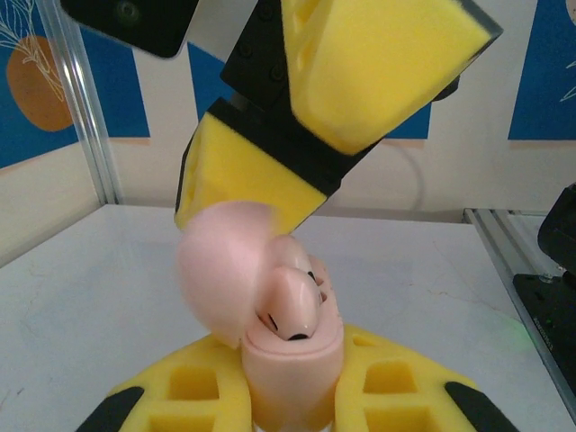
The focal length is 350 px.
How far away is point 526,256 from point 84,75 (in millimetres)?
815

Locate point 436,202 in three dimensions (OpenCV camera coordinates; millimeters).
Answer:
(269, -20, 641)

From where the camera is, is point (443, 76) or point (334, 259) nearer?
point (443, 76)

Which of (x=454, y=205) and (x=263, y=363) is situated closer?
(x=263, y=363)

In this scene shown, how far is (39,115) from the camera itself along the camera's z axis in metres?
0.617

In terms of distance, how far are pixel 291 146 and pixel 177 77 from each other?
584 millimetres

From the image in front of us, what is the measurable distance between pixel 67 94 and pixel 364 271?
63.7cm

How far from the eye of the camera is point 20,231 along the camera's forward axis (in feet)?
1.936

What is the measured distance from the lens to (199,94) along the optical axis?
65.3cm

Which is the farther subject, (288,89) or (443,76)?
(288,89)

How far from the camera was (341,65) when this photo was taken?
2.42 inches

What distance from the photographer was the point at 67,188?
2.231ft

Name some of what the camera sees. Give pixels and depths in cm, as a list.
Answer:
- aluminium frame post [85,108]: 69.1 cm

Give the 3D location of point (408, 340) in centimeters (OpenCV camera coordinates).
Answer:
(12.3, 13.0, 36.2)

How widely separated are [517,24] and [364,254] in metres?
0.397

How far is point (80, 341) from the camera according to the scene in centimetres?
38.4

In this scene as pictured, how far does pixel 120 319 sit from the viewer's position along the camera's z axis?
1.354 ft

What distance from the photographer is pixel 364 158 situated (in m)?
0.636
